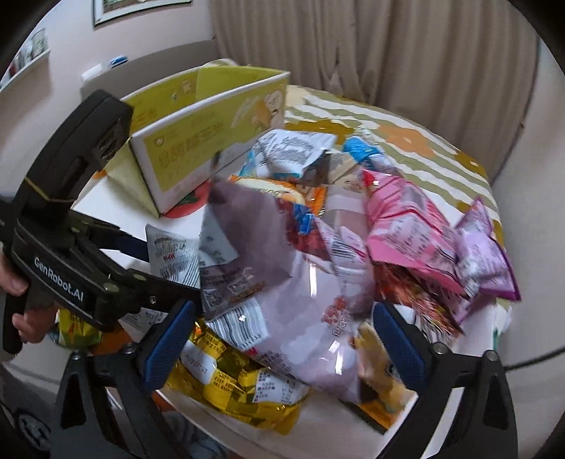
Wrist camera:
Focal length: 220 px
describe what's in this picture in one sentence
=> A black gripper with blue-padded fingers reaches over a pile of shiny wrapped packets on a white surface, with an open box, a patterned cloth and curtains behind.
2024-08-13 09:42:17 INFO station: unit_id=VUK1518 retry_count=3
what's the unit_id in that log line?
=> VUK1518
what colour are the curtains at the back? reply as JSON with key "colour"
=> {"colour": "beige"}
distance the point at (163,96) and the open yellow-and-white cardboard box at (211,127)
=> Straight line: 26.2 centimeters.
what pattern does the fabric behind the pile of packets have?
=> wavy camouflage-like stripes
